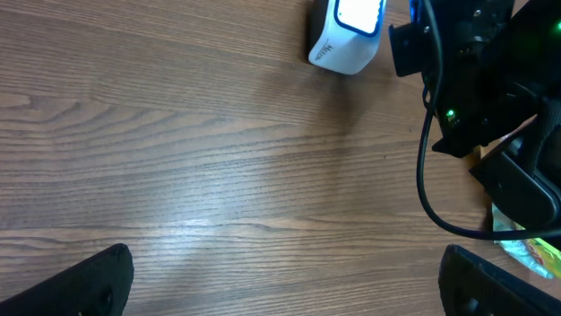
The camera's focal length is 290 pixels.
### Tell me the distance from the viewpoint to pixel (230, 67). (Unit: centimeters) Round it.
roughly 37 cm

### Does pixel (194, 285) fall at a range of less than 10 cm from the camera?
no

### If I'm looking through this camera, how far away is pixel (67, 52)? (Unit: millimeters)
roughly 292 mm

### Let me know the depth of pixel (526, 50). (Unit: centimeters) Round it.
roughly 19 cm

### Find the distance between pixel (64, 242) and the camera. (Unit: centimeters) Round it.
roughly 25 cm

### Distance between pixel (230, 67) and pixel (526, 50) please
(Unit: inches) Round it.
roughly 11 in

